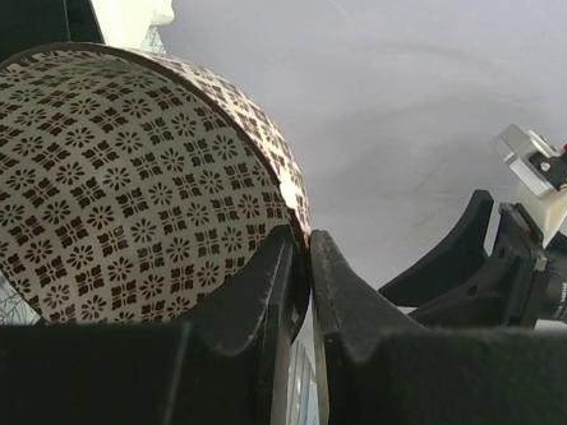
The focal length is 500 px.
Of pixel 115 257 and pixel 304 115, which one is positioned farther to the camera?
pixel 304 115

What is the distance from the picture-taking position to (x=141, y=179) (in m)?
0.176

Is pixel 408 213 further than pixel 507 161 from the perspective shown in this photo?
Yes

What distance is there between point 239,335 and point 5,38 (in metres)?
0.162

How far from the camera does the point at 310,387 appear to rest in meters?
0.665

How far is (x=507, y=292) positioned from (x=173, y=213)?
0.238 m

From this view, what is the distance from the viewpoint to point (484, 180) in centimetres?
49.2

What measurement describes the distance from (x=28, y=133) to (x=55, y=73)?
2.5 centimetres

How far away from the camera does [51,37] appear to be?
0.177 m

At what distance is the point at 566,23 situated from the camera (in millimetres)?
405

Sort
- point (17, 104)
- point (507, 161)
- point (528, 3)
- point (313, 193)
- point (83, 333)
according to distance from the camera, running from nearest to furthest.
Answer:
point (83, 333) < point (17, 104) < point (507, 161) < point (528, 3) < point (313, 193)

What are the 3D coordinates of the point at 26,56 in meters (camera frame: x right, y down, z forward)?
(-0.070, -0.043, 0.136)

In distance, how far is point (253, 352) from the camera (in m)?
0.068

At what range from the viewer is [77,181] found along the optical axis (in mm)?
174

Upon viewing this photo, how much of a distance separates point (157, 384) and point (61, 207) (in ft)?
0.511

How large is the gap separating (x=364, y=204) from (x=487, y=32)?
0.667ft

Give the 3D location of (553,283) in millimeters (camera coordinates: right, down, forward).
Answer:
(182, 48, 331)

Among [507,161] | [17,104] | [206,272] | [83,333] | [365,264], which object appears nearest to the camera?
[83,333]

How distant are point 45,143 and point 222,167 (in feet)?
0.190

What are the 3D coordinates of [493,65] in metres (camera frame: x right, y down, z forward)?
(0.187, -0.131, 0.430)

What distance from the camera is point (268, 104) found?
0.470 meters

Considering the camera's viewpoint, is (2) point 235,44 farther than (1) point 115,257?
Yes

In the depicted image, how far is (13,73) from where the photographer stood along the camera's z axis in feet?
0.462
